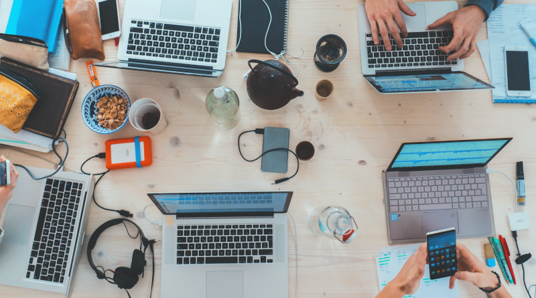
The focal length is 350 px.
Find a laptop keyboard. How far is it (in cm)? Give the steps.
Position in the image: (54, 231)
Endpoints: (43, 279), (65, 180)
Size in the image = sqrt((65 - 43)^2 + (279 - 180)^2) = 101 px
True size ≈ 27.1 cm
Depth = focal length * true size / size in the image = 350 * 27.1 / 101 = 93.9 cm
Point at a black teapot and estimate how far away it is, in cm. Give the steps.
Position in the image: (271, 84)
Endpoints: (248, 64), (293, 98)
Size in the image = sqrt((293 - 248)^2 + (98 - 64)^2) = 56 px
True size ≈ 14.3 cm
Depth = focal length * true size / size in the image = 350 * 14.3 / 56 = 89.4 cm
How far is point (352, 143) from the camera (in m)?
1.030
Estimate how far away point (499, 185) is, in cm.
102.2
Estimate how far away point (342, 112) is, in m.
1.038
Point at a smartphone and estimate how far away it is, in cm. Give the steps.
Position in the image: (517, 71)
Endpoints: (515, 45), (519, 96)
Size in the image = sqrt((519 - 515)^2 + (96 - 45)^2) = 51 px
True size ≈ 15.3 cm
Depth = focal length * true size / size in the image = 350 * 15.3 / 51 = 105.0 cm
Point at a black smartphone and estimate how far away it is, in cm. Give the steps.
Position in the image: (442, 253)
Endpoints: (441, 277), (442, 230)
Size in the image = sqrt((442 - 441)^2 + (277 - 230)^2) = 47 px
True size ≈ 12.3 cm
Depth = focal length * true size / size in the image = 350 * 12.3 / 47 = 91.6 cm
